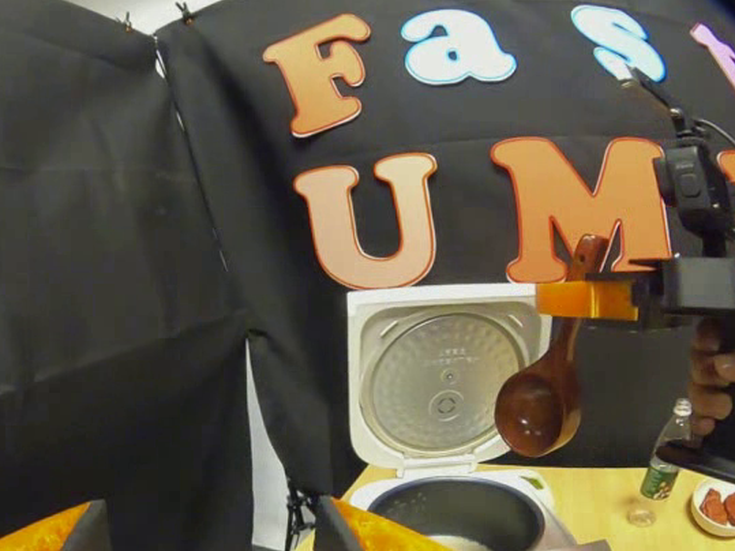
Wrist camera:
Report the depth value at the point at [333, 90]. Give it in metres. Roughly is fine. Answer in a sentence.

The depth of the point at [333, 90] is 0.97 m.

Of the two, the point at [438, 152] and the point at [293, 359], which one is farther back? Answer in a sentence.

From the camera's viewpoint, the farther of the point at [438, 152] and the point at [293, 359] is the point at [293, 359].

Estimate how far from the lens the point at [171, 535] is. Give it in metres. Roughly is fine. Answer in a sentence.

From the viewpoint of this photo, the point at [171, 535] is 0.81 m away.

Guess how far the point at [397, 266] is from the lens. Give it in metres. Roughly is fine. Answer in a sentence.

The distance between the camera and the point at [397, 266] comes out to 0.97 m.

